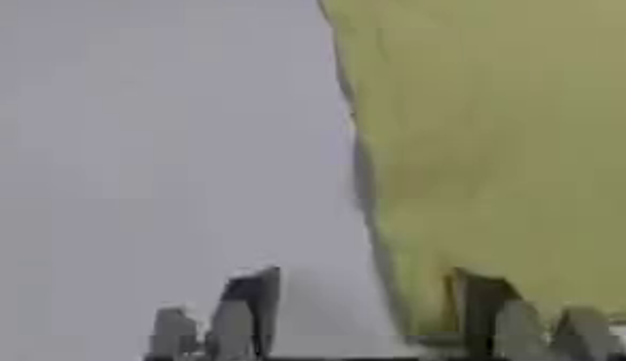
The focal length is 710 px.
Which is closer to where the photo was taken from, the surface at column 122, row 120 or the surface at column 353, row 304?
The surface at column 353, row 304.
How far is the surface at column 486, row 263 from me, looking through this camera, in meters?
About 0.25m.
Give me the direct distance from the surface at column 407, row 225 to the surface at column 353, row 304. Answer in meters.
About 0.04m.
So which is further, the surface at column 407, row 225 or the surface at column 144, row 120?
The surface at column 144, row 120.
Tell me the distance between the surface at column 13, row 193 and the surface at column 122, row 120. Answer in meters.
About 0.06m.
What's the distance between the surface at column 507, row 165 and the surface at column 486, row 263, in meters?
About 0.06m.
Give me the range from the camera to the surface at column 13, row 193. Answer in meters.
About 0.28m.
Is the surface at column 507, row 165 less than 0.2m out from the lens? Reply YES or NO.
NO.
